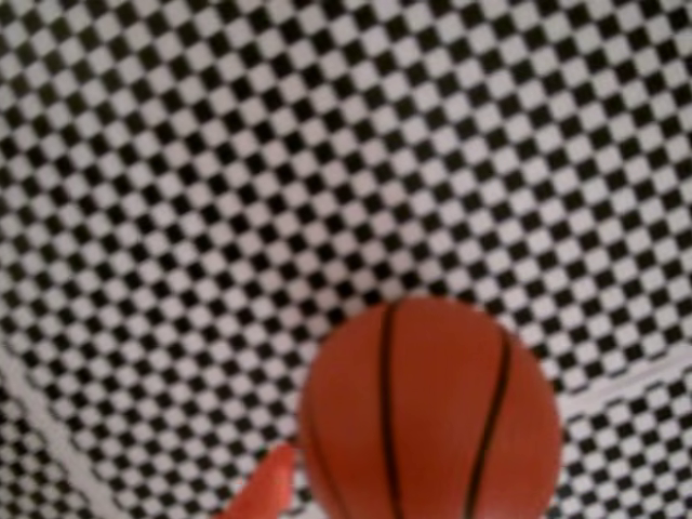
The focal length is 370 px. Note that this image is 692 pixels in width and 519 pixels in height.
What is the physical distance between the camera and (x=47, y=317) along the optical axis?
0.128 metres

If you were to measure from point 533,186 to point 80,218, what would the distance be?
0.469ft

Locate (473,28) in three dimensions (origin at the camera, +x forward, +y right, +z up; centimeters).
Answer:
(10.7, 3.7, 6.7)

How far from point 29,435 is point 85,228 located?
85 mm

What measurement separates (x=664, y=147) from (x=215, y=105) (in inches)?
5.33

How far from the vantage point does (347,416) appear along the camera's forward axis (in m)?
0.074

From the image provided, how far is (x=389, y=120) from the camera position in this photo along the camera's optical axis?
0.112 m

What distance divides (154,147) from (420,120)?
3.19 inches

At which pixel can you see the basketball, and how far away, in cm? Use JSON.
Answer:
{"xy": [431, 416], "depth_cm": 6.8}

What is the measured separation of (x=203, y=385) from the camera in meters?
0.133

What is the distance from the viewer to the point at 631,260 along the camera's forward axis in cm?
12.0

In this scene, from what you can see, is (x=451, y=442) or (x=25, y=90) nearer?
(x=451, y=442)

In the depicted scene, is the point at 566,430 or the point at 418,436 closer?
the point at 418,436

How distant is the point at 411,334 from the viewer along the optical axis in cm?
7.9

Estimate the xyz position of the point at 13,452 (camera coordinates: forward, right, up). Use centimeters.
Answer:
(13.8, -12.5, -7.1)

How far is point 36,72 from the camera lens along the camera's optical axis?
111 mm

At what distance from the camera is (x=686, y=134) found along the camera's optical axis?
0.111 m

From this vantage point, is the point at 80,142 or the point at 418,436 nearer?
the point at 418,436
